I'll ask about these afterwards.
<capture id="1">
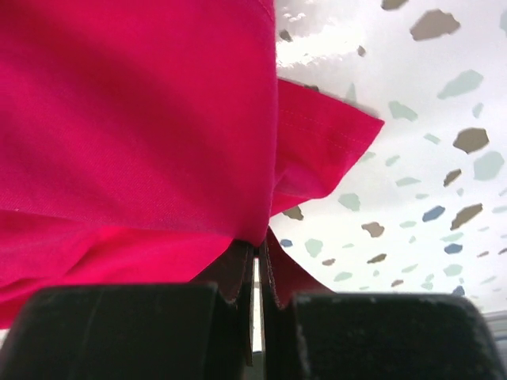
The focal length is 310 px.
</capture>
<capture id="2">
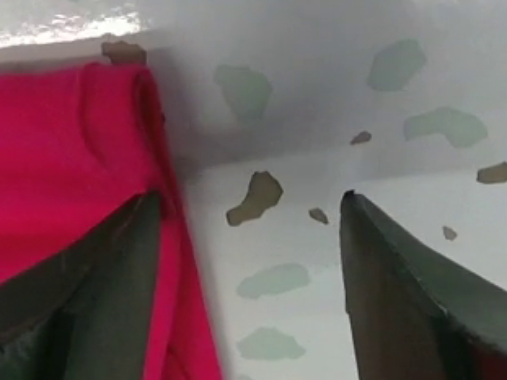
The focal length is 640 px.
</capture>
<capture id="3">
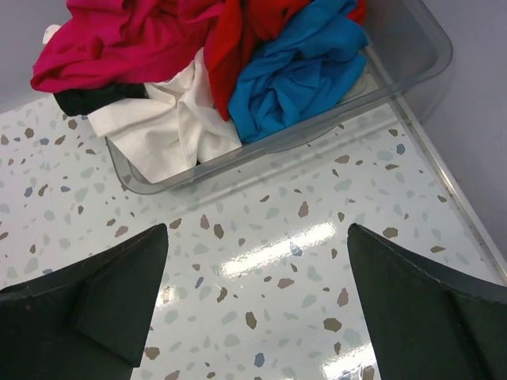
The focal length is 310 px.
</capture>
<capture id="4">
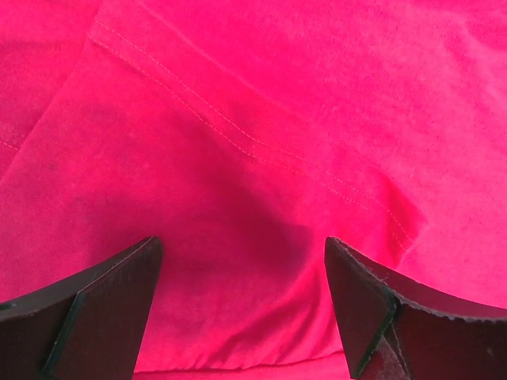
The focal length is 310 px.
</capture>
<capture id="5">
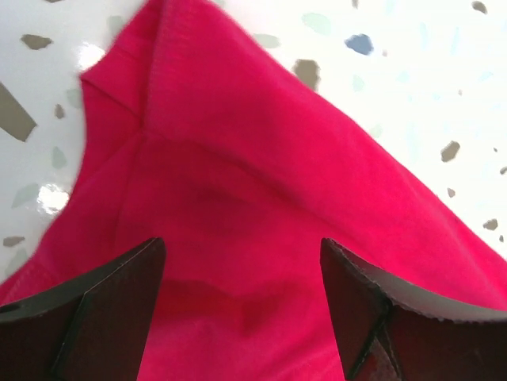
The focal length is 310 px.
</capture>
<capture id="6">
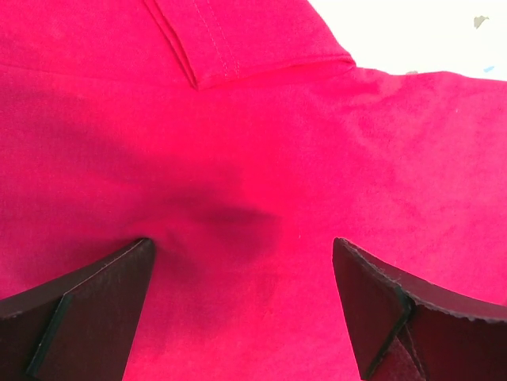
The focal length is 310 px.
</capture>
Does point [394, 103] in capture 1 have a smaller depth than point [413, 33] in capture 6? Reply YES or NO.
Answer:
YES
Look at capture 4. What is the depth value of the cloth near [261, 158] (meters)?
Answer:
0.150
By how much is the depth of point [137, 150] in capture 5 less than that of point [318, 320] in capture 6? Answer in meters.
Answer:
0.029
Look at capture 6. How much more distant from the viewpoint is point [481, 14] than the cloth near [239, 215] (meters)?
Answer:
0.047
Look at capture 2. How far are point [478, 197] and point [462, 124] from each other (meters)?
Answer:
0.023
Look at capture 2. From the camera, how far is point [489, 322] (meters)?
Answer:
0.077
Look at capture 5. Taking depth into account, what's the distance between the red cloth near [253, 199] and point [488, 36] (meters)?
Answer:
0.199
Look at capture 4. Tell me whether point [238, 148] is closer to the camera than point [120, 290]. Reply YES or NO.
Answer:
NO
